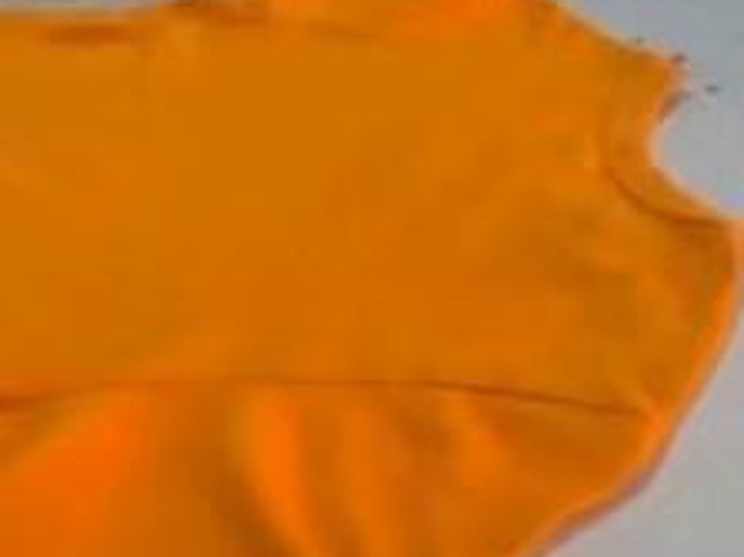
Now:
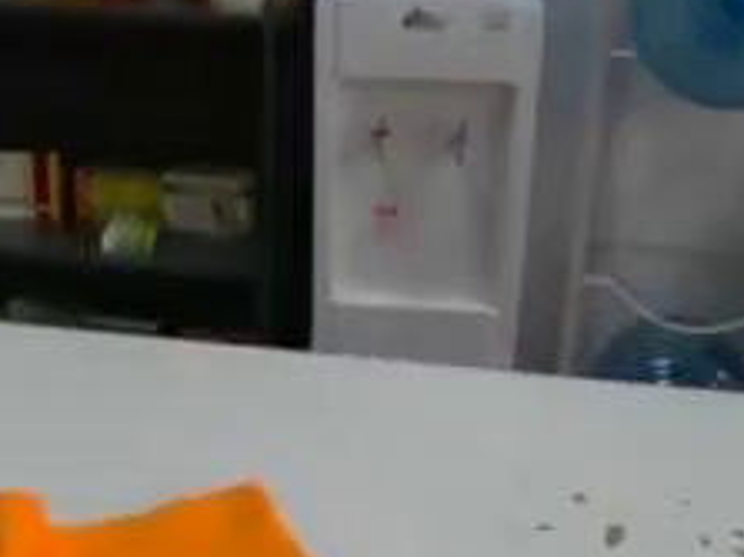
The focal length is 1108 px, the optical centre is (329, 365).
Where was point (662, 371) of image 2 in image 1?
hidden
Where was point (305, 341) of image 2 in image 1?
hidden
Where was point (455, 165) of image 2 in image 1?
out of view
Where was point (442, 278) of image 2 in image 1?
hidden
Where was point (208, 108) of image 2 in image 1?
out of view
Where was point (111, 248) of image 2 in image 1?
hidden
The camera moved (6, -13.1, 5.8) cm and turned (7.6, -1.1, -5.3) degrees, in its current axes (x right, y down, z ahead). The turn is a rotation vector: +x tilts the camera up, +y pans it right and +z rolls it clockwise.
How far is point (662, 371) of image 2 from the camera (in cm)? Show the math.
Match in image 1: hidden, so can't triangulate
Estimated depth ≈ 173.7 cm
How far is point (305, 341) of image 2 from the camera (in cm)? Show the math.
Match in image 1: hidden, so can't triangulate
Estimated depth ≈ 181.4 cm
